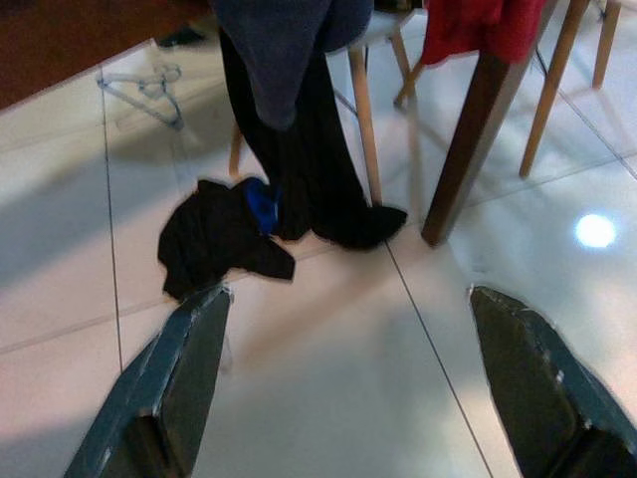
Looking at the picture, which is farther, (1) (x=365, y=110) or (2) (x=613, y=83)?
(2) (x=613, y=83)

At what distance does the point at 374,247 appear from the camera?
878 millimetres

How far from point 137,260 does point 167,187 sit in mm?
201

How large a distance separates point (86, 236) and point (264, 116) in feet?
2.87

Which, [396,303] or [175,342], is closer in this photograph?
[175,342]

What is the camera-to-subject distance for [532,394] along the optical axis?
0.265 ft

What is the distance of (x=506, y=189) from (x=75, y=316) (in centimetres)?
98.0

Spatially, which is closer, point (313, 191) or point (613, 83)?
point (313, 191)

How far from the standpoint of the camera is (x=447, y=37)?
0.31 m

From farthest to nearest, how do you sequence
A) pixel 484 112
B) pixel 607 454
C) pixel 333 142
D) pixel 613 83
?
pixel 613 83 > pixel 333 142 > pixel 484 112 > pixel 607 454

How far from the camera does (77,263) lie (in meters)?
0.92

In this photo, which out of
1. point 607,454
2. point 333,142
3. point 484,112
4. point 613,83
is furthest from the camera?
point 613,83

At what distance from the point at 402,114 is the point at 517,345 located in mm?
1032

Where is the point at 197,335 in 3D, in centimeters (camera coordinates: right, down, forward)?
(-2.7, 2.1, 8.7)

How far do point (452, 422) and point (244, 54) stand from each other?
711 mm

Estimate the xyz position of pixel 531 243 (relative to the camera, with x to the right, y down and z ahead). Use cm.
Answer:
(44.3, 1.6, 86.2)

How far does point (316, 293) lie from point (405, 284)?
0.19m

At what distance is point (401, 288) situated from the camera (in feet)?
2.76

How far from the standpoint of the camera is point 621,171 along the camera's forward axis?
3.039 ft

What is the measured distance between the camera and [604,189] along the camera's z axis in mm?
907

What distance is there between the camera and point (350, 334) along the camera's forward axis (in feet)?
2.66

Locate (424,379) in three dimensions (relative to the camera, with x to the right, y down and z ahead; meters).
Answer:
(0.189, 0.268, 0.757)

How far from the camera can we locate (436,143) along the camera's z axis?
1.00m
